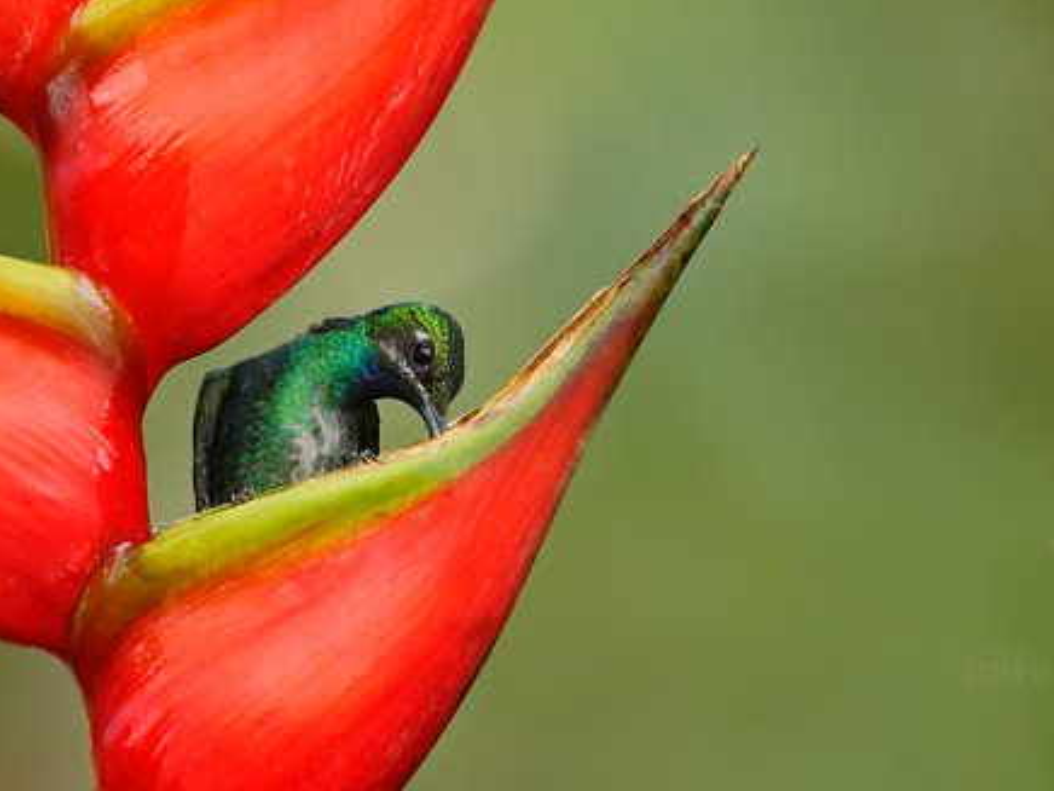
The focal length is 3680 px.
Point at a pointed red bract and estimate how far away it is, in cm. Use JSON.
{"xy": [354, 584], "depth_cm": 62.2}
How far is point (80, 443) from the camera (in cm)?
62.4
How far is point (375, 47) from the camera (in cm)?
64.0
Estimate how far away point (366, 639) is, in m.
0.63
